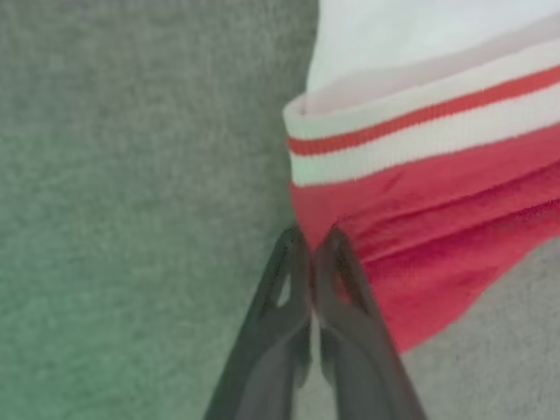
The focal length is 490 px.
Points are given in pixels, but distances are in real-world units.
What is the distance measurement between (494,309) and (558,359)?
3.2 cm

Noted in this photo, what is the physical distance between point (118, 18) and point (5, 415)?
8.1cm

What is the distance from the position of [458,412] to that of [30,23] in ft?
0.437

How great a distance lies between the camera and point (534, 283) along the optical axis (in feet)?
0.394

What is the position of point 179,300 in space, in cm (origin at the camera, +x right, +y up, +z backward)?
(-2.0, -1.8, -10.2)

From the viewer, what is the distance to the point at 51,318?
9.9 cm

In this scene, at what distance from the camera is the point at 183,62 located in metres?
0.085

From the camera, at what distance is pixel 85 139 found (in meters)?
0.087

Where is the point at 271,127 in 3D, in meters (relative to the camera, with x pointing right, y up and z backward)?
(-0.002, 0.016, -0.092)

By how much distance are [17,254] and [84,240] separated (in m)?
0.012

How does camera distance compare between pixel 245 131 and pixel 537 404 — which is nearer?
pixel 245 131

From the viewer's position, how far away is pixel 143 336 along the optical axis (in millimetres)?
104

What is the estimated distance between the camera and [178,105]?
0.087m

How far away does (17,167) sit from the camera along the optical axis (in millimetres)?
87

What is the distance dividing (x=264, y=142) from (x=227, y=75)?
0.014 m

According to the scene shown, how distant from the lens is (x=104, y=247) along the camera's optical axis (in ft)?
0.311

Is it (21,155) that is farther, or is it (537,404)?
(537,404)

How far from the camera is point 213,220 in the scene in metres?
0.097

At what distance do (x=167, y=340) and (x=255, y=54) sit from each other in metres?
0.060

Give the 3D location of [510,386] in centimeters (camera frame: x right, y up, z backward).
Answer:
(6.3, -4.8, -13.4)
